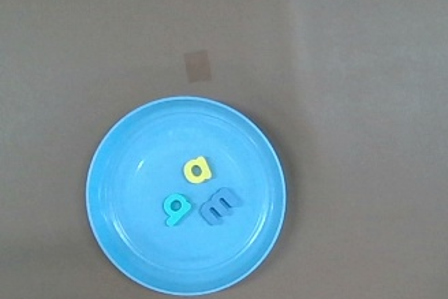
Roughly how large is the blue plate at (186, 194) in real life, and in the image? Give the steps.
Actual span ≈ 20.1 cm
Edges: (85, 195), (287, 195)
Span in pixels = 287 - 85 = 202 px
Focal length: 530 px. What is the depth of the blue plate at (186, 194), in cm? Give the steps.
Depth = focal length × actual span / span in pixels = 530 × 20.1 / 202 = 52.7 cm
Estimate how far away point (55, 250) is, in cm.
55.6
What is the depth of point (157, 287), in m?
0.540
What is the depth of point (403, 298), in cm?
56.0
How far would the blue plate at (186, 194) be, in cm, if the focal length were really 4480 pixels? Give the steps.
Depth = focal length × actual span / span in pixels = 4480 × 20.1 / 202 = 445.8 cm
